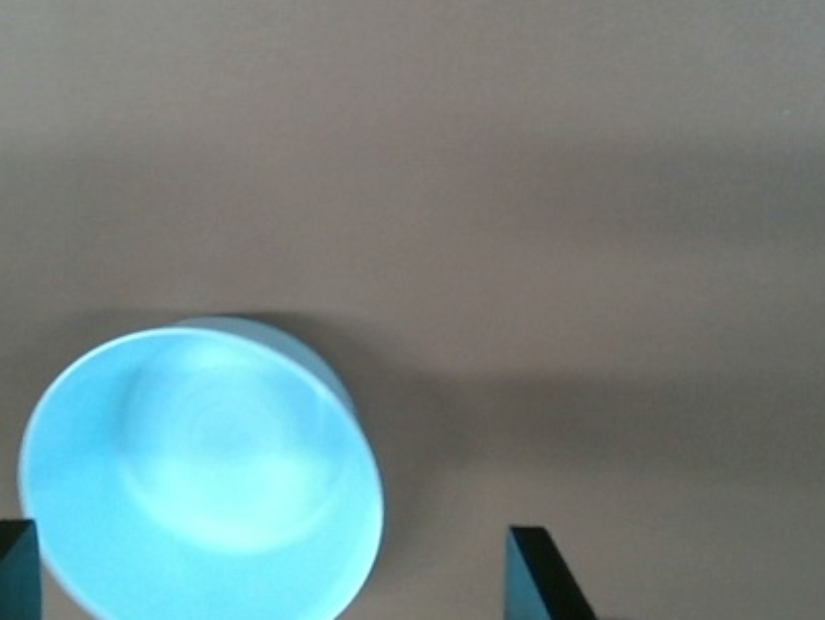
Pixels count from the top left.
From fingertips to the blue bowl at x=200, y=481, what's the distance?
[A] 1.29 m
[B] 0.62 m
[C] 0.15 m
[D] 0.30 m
[C]
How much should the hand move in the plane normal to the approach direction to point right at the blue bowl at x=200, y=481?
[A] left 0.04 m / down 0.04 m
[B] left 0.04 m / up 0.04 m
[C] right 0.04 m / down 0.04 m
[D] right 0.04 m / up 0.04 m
[A]
